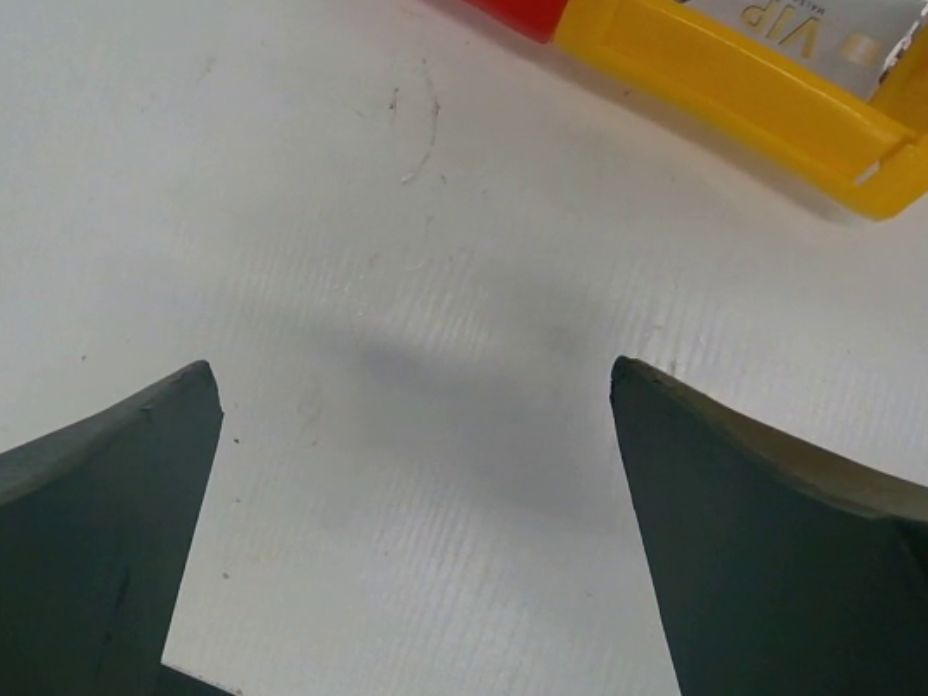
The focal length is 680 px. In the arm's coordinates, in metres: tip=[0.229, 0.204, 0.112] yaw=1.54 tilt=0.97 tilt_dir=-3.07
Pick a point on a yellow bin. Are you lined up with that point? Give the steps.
Yellow bin: at (876, 151)
Where the gripper would land if it went straight down: (460, 363)
Offset right in the picture ~ 0.126 m
Offset up in the picture ~ 0.063 m
Picture right, in the arm's axes = (cos(yaw), sin(yaw)) = (cos(1.54), sin(1.54)) = (0.031, 1.000)
Picture up, in the arm's axes = (-sin(yaw), cos(yaw)) = (-1.000, 0.031)
Move = offset right * picture right + offset up * picture up = 0.126 * (0.031, 1.000) + 0.063 * (-1.000, 0.031) = (-0.059, 0.128) m
New position = tip + move = (0.229, 0.204) + (-0.059, 0.128) = (0.170, 0.332) m
Length of the move = sqrt((-0.059)**2 + 0.128**2) = 0.141 m
Lined up (within 0.02 m)? 0.141 >= 0.02, so no
